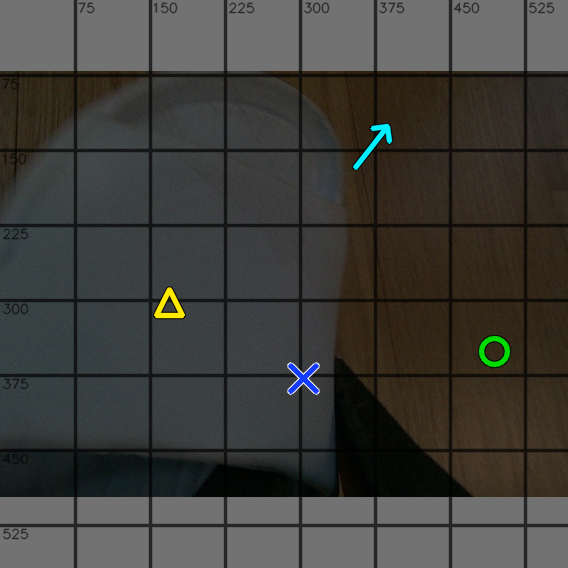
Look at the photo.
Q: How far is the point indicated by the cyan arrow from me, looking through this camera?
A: 18.3 cm
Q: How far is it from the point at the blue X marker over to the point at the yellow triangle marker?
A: 3.2 cm
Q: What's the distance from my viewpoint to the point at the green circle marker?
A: 16.6 cm
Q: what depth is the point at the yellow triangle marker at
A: 7.0 cm
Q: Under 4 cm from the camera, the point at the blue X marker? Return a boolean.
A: false
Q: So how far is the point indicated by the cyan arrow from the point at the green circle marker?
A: 12.4 cm
